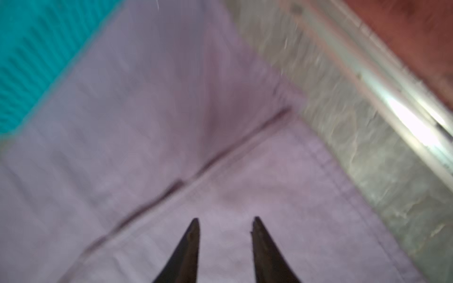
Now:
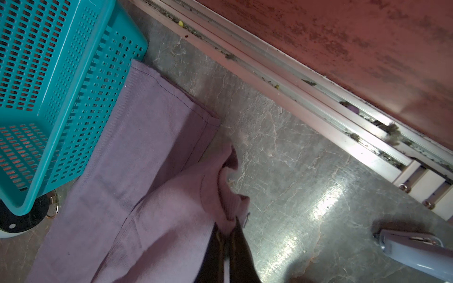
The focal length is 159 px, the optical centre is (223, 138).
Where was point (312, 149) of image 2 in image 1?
[408, 187]
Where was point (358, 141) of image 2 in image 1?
out of view
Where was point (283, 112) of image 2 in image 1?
[376, 119]
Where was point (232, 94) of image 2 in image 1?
[296, 68]
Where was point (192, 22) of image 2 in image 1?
out of view
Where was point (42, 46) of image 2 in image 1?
out of view
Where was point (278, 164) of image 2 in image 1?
[348, 199]
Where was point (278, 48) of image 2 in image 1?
[361, 24]
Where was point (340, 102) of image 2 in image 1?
[428, 123]
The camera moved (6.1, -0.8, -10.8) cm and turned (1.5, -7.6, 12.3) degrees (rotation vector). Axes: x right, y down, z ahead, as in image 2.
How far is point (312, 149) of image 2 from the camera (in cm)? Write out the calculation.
Match in image 1: (408, 187)
Lens distortion: small
Corrected for the turn = (408, 187) rotated by (-1.5, 7.6, -12.3) degrees = (477, 150)
Disparity in x = 477 − 312 = 165 px
Pixels from centre = 477 − 223 = 254 px
Depth = (focal length × move right − pixels from centre × move ahead) / disparity = (159 × 6.1 − 254 × (-10.8)) / 165 = (969.9 − (-2743.2)) / 165 = 3713.1 / 165 = 22.5 cm
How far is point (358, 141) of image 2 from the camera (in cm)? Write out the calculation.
Match in image 1: out of view, so can't triangulate
Estimated depth ≈ 22.9 cm
